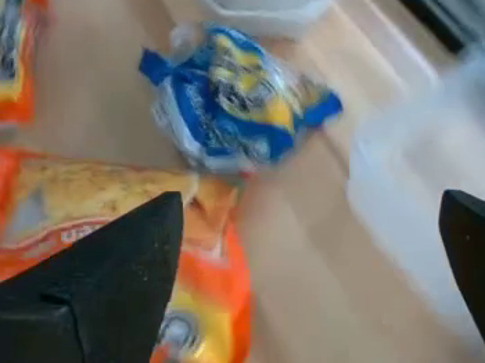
### Tallying items from right to left across the image, does the crinkly blue-and-yellow soy sauce packet at pixel (237, 107) get tallied before the orange-red noodle packet at pixel (56, 197)?
yes

### Sliding a ruler held flat across the picture from its bottom edge upward, which of the crinkly blue-and-yellow soy sauce packet at pixel (237, 107) or the orange-red noodle packet at pixel (56, 197) does the ruler reach first?
the orange-red noodle packet

### If the image is split into two equal columns numbered 0 and 1 from the right, which holds the orange-red noodle packet at pixel (56, 197), column 0 or column 1?
column 1

